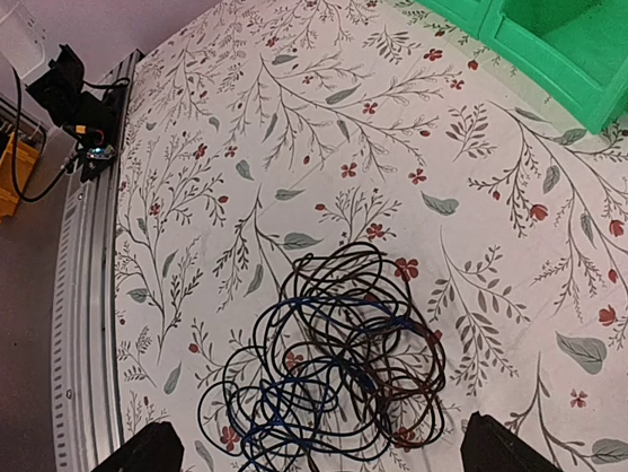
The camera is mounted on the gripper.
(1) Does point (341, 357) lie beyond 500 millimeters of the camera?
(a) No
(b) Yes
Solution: (a) No
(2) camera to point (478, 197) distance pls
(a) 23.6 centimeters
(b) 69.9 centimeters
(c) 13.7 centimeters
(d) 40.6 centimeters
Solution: (a) 23.6 centimeters
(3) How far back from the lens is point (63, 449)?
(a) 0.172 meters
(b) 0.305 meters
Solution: (b) 0.305 meters
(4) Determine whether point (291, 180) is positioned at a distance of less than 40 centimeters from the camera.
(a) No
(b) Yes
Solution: (b) Yes
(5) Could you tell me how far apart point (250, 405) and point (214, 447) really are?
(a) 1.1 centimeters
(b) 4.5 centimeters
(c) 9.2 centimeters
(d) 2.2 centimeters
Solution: (b) 4.5 centimeters
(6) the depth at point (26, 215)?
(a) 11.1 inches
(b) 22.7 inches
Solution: (b) 22.7 inches
